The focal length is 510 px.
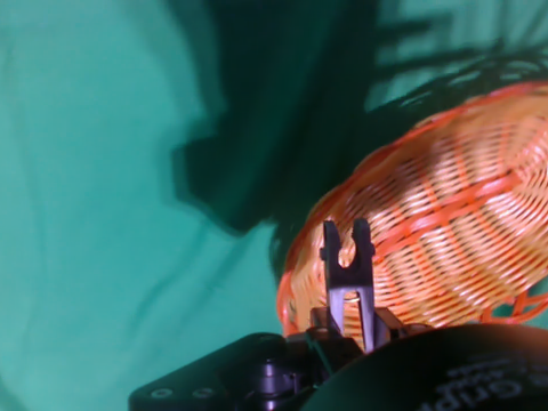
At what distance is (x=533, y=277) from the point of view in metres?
0.311

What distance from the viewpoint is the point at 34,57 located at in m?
0.215

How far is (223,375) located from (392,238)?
19.3cm

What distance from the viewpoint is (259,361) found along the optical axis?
0.421 ft

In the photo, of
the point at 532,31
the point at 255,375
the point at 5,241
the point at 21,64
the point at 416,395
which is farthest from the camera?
the point at 532,31

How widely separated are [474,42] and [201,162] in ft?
0.496

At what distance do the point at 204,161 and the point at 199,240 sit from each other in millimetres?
44

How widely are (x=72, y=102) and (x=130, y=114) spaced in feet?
0.082

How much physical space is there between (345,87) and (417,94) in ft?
0.133

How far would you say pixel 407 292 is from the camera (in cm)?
30.9

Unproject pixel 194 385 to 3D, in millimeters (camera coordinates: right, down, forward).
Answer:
(-17, 39, 111)

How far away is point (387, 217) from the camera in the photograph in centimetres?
28.7

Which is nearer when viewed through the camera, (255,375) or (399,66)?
(255,375)

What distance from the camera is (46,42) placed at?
214 mm

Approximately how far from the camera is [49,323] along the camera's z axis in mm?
268

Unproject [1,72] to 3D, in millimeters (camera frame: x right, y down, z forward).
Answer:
(-113, -55, 214)

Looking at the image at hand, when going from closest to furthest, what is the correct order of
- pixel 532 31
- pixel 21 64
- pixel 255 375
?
1. pixel 255 375
2. pixel 21 64
3. pixel 532 31

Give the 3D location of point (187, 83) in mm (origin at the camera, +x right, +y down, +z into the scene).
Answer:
(-39, -56, 236)

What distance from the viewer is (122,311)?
27.6cm

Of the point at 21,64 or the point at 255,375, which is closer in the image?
the point at 255,375

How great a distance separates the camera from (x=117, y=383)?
0.295 m

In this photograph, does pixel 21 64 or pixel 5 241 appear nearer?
pixel 21 64

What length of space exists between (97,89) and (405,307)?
21.0 centimetres
